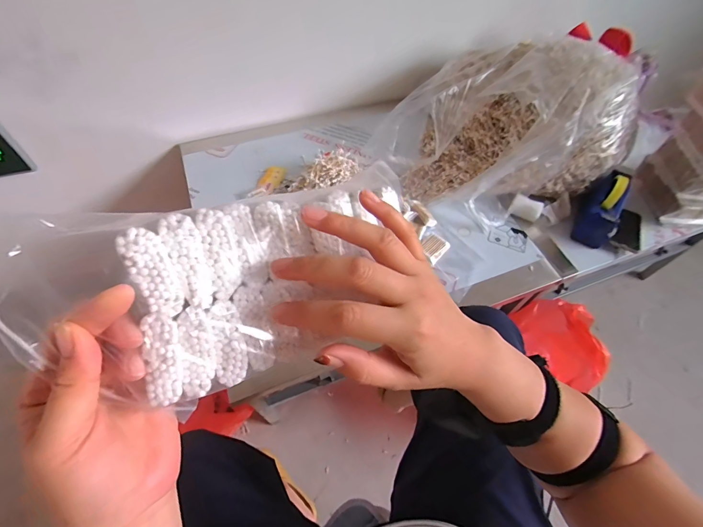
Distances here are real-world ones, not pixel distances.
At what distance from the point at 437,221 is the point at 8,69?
107.6 cm

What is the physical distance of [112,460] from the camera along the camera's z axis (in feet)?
0.590

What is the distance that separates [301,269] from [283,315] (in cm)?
2.9

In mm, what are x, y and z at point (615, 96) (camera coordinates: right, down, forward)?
(638, -404, 836)

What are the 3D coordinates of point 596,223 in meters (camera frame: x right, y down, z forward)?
(0.628, -0.104, 0.885)

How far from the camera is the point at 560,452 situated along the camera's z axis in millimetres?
291

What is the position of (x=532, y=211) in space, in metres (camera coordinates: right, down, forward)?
(0.485, -0.139, 0.928)

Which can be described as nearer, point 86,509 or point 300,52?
point 86,509

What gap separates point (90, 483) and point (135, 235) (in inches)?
4.83

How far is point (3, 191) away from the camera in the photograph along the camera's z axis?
3.104 ft

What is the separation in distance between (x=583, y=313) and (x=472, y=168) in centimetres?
49.4

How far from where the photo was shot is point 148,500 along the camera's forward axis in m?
0.196

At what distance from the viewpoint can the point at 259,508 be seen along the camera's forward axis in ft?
1.713

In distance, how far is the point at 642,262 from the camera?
134.2cm

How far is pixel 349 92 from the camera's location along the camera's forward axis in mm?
1144

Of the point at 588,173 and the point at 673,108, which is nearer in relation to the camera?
the point at 588,173

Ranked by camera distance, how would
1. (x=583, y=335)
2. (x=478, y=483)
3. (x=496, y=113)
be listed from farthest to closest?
(x=496, y=113) > (x=583, y=335) > (x=478, y=483)

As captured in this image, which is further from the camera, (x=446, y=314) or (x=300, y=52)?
(x=300, y=52)

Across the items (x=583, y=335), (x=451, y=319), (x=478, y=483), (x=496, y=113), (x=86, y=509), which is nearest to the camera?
(x=86, y=509)

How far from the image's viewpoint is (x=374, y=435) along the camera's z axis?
1019 millimetres

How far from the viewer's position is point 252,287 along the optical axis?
223 mm

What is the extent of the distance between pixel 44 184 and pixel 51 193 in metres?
0.028

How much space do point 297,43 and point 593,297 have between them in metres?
1.593
